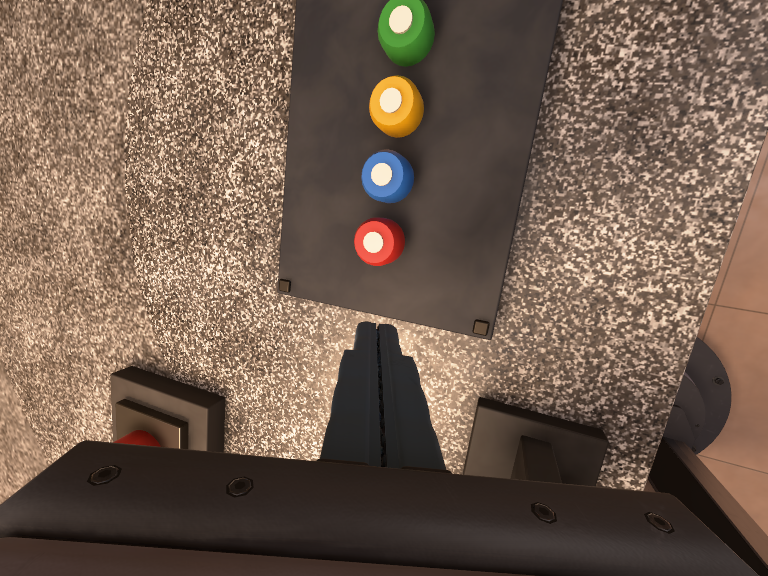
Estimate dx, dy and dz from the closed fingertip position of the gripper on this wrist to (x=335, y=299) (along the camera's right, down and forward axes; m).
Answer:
(-0.038, -0.022, 0.101)

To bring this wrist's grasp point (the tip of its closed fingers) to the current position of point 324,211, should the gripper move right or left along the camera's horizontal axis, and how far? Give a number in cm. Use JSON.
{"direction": "left", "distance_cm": 4.6}

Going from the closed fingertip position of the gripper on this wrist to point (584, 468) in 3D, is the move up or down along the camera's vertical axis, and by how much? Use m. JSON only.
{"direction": "down", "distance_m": 0.111}

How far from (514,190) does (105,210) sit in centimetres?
46.1

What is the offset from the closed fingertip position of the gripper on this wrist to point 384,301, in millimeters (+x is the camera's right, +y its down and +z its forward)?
(6, -21, 87)

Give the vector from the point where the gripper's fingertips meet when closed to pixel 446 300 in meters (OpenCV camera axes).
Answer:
(0.056, -0.022, 0.070)

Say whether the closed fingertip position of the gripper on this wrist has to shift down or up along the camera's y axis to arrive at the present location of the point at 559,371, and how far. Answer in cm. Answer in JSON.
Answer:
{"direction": "down", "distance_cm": 3.7}

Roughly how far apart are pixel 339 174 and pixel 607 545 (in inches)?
10.90

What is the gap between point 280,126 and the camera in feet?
1.054

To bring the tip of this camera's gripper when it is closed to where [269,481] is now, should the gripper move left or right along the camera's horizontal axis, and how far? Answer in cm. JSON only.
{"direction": "left", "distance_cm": 1.6}

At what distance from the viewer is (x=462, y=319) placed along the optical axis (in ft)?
0.899

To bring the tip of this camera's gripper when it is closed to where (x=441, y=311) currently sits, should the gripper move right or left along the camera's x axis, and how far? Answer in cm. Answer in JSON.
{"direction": "right", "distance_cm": 5.3}

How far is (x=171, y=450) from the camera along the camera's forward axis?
6.9 centimetres

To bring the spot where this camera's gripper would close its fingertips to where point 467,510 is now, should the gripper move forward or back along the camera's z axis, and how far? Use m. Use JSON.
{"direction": "back", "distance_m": 0.141}

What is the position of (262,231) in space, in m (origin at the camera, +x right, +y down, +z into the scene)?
(-0.124, -0.058, 0.347)

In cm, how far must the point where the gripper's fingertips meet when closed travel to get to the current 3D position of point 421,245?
10.2

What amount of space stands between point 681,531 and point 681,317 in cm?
24.3

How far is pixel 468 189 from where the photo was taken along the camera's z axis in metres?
0.257

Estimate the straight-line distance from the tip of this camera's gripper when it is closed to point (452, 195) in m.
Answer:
0.131

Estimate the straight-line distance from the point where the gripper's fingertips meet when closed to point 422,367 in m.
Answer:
0.126
